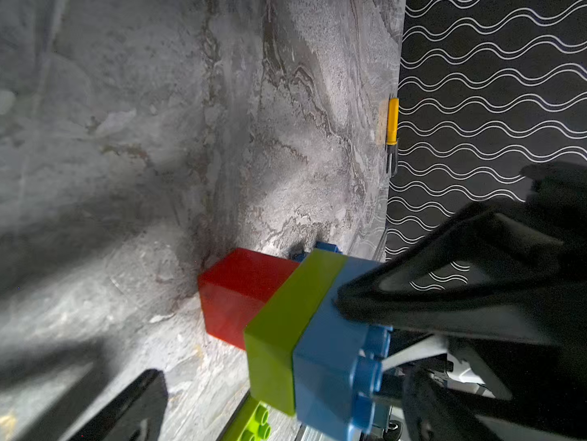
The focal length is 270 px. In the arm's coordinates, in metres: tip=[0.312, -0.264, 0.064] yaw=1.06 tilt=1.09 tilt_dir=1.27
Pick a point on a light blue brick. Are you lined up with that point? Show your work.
Light blue brick: pixel (326, 371)
Where the gripper would land if lowered straight down: (285, 385)
Error right in the image ≈ 0.001 m
Error up in the image ≈ 0.010 m
Image right, in the arm's axes = (cos(yaw), sin(yaw)) = (cos(1.06), sin(1.06)) = (0.489, 0.872)
Image up, in the arm's axes = (-sin(yaw), cos(yaw)) = (-0.872, 0.489)
Move = error right × image right + error up × image up = 0.001 × (0.489, 0.872) + 0.010 × (-0.872, 0.489) = (-0.008, 0.006) m
Target = tip + move = (0.312, -0.264) + (-0.008, 0.006) = (0.304, -0.258) m
Distance to move = √((-0.008)² + 0.006²) = 0.010 m
Lined up (within 0.02 m)? 0.010 < 0.02, so yes
